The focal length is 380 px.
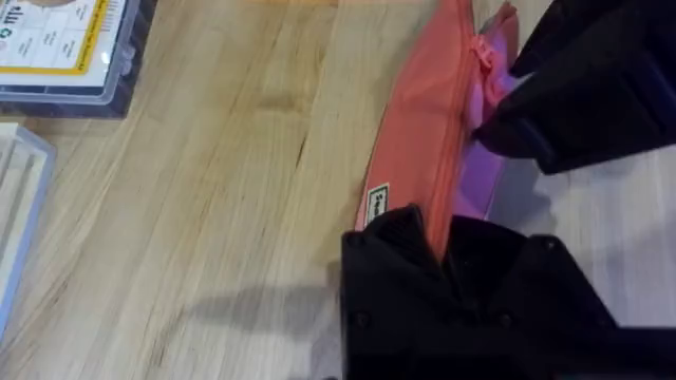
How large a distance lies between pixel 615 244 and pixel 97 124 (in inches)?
16.34

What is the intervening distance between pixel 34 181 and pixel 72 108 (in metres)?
0.062

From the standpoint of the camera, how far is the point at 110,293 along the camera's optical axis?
0.268 metres

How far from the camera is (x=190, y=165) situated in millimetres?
304

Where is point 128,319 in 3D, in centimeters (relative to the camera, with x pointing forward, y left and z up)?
(26.2, 14.1, -8.5)

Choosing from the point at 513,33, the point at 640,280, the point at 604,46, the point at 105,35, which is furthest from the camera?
the point at 105,35

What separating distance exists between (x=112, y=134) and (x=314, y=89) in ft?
0.555

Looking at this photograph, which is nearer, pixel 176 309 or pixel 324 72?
pixel 176 309

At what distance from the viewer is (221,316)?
0.863 ft

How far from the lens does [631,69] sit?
13.3cm

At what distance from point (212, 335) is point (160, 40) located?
261mm

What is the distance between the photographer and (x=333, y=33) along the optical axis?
353mm

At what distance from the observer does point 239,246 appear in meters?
0.281

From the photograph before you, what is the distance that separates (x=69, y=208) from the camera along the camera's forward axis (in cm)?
29.0

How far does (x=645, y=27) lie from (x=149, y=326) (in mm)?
302

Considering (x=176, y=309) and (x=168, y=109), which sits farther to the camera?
(x=168, y=109)

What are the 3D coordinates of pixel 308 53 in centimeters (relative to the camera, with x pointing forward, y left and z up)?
(34.5, 2.3, 12.7)

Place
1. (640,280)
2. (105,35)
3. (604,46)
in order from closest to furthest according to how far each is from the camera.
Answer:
1. (604,46)
2. (640,280)
3. (105,35)

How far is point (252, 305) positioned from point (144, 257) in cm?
8.8

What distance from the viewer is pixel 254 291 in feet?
0.883

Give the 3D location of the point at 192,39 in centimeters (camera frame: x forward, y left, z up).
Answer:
(34.9, 12.9, 14.1)

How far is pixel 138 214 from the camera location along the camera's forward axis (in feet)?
0.946

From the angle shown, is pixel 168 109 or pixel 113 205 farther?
pixel 168 109
